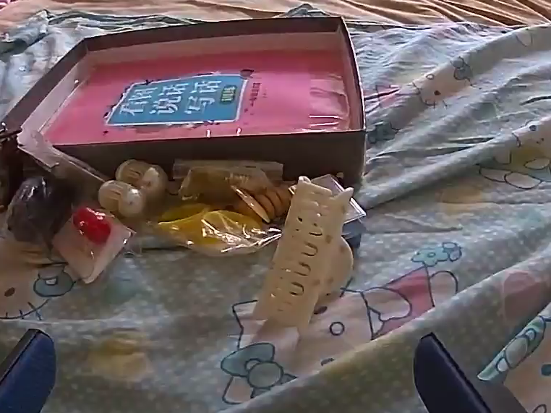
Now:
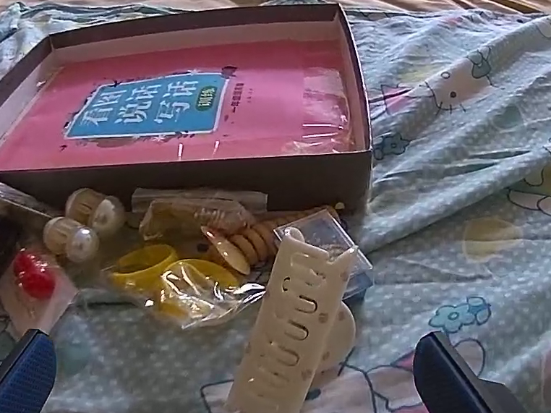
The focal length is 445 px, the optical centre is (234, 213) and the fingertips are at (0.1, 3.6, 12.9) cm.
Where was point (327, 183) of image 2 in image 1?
[330, 156]
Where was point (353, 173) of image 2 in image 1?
[351, 149]
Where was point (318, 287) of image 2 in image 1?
[323, 218]
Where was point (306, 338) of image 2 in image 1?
[315, 256]
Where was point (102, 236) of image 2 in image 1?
[148, 197]
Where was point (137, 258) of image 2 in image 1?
[177, 213]
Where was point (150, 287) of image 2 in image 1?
[191, 230]
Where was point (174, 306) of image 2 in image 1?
[213, 238]
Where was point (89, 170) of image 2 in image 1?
[134, 144]
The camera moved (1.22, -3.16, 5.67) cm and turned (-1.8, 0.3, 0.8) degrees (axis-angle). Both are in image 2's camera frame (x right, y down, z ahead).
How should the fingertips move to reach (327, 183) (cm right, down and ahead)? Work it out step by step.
Same point in image 1: (330, 156)
Lens distortion: small
With the camera's turn undone = (330, 156) rotated by (1.8, -0.3, -0.8) degrees = (327, 140)
Shift in y = 140 - 183 = -43 px
Pixels from centre = 140 - 213 = -73 px
Depth = (focal length · move down - pixels from centre · move ahead) / shift = (445 · (-3.16) - (-73) · 5.67) / (-43) = (-1406.2 - (-413.91)) / (-43) = -992.29 / (-43) = 23.1 cm
Right of the camera ≈ 5.0 cm
Down from the camera ≈ -1.6 cm
Offset = (right, down, depth) - fingertips = (5.0, -1.6, 23.1) - (0.1, 3.6, 12.9) = (4.9, -5.2, 10.2) cm
Would the fingertips close on that exact spot? no
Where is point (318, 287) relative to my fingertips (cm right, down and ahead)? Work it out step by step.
Same point in image 1: (323, 218)
Lens distortion: small
With the camera's turn undone = (323, 218) rotated by (1.8, -0.3, -0.8) degrees = (321, 203)
Shift in y = 203 - 287 = -84 px
Pixels from centre = 203 - 213 = -10 px
Depth = (focal length · move down - pixels from centre · move ahead) / shift = (445 · (-3.16) - (-10) · 5.67) / (-84) = (-1406.2 - (-56.7)) / (-84) = -1349.5 / (-84) = 16.1 cm
Right of the camera = (x - centre x) · depth / focal length = (318 - 234) · 16.1 / 445 = 3.0 cm
Down from the camera = (y - centre y) · depth / focal length = (287 - 213) · 16.1 / 445 = 2.7 cm
Offset = (right, down, depth) - fingertips = (3.0, 2.7, 16.1) - (0.1, 3.6, 12.9) = (2.9, -0.9, 3.2) cm
Would the fingertips close on that exact spot? no
